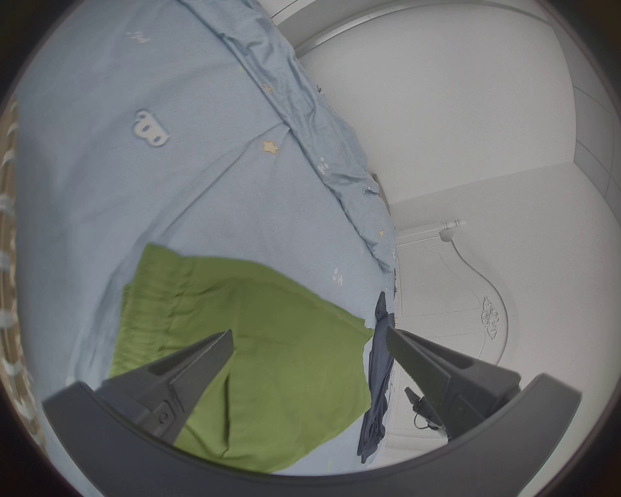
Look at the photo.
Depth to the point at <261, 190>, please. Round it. Approximately 24 cm
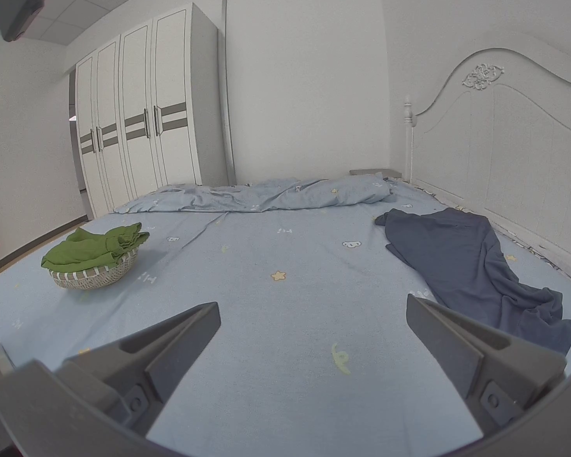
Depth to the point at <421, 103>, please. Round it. Approximately 87 cm
